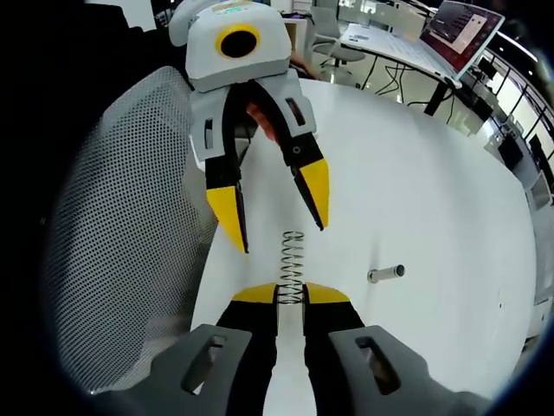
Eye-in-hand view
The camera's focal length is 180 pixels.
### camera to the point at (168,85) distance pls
13.5 cm or so.

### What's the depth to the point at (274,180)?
About 24.3 cm.

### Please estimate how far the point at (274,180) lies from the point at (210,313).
~18.5 cm

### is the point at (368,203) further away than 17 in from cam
No.

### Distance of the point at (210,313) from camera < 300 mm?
Yes.

